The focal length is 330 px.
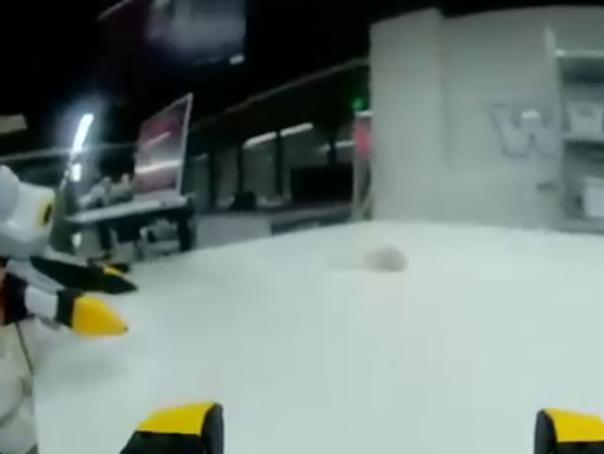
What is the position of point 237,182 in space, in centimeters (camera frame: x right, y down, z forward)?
(-99.3, -68.0, 502.6)

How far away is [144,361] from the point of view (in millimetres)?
263

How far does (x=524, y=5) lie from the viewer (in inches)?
94.93

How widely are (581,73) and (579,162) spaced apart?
36.71 inches

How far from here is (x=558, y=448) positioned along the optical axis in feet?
0.17

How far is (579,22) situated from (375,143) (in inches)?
109.35

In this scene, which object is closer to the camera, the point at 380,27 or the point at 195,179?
the point at 380,27

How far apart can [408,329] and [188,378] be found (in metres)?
0.21

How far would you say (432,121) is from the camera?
10.649 ft

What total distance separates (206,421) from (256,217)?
102.48 inches

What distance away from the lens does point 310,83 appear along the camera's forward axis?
422.6 cm

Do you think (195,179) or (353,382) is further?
(195,179)

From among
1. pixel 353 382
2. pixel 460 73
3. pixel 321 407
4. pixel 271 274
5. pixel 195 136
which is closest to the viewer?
pixel 321 407

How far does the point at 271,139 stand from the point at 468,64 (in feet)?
9.21

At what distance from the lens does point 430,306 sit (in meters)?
0.36

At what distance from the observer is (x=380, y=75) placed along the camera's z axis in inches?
138.61

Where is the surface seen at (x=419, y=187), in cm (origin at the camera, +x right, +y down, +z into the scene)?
(125.9, -44.3, 342.1)

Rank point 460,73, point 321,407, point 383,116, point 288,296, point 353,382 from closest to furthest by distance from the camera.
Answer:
point 321,407, point 353,382, point 288,296, point 460,73, point 383,116

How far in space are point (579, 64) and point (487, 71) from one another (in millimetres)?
1203

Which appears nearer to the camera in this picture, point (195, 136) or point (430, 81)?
point (430, 81)

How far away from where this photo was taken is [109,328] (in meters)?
0.24

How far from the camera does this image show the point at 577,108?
6.268 ft

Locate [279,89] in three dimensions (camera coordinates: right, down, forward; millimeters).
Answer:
(-392, -1971, 4506)
